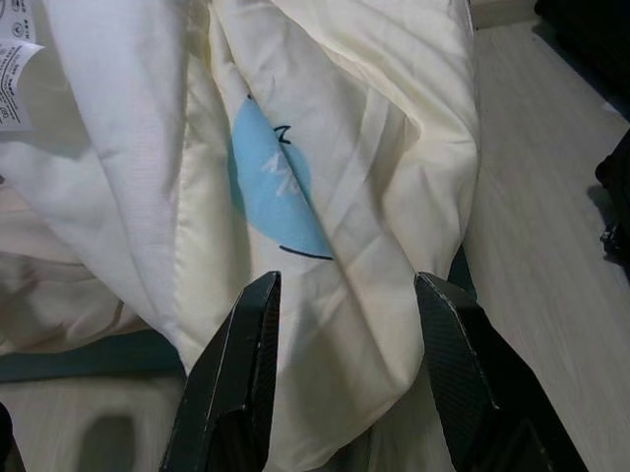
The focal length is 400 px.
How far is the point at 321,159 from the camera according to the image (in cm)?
15.8

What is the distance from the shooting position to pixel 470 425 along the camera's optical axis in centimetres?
7.6

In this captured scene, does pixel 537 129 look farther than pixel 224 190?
Yes

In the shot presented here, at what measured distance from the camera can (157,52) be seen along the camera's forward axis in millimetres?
141

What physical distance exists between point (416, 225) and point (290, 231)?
0.066 m

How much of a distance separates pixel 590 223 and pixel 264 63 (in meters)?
0.747

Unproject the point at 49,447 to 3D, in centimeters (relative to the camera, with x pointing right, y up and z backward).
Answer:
(-38.5, -31.8, -57.9)

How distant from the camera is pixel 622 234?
617 millimetres

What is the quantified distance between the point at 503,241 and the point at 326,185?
65.2 cm

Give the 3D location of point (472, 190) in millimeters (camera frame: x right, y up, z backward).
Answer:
(79, 20, -199)

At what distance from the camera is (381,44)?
0.240 m

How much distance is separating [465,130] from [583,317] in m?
0.535

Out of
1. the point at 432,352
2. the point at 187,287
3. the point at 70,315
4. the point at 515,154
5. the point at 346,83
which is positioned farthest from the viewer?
the point at 515,154

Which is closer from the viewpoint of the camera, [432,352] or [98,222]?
[432,352]

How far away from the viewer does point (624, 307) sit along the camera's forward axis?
1.940 feet

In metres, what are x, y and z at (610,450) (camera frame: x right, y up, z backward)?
(0.361, -0.269, -0.484)

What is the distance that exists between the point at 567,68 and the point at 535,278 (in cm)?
64.5

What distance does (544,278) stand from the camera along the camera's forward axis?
2.124 feet

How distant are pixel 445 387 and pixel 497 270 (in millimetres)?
646

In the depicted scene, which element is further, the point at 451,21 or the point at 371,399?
the point at 451,21

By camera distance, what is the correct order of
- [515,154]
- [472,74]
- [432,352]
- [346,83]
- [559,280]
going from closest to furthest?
[432,352] → [346,83] → [472,74] → [559,280] → [515,154]

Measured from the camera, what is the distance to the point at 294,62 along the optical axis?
6.79 inches

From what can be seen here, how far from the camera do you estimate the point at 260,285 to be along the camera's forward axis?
0.327ft
